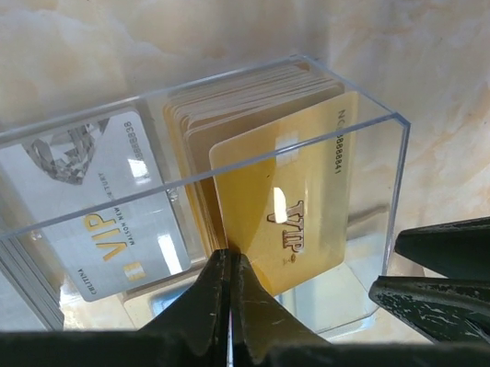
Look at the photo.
Is the gripper misaligned with the yellow credit card near (x=284, y=196) by more than 1.4cm? Return a boolean.
true
With fingertips that can travel 4cm in a straight line, would the gripper fail to reach the white card near (x=118, y=246)? Return a boolean.
true
Would the fingertips overshoot the yellow credit card near (x=284, y=196) if the gripper advanced 2.3cm? Return a boolean.
true
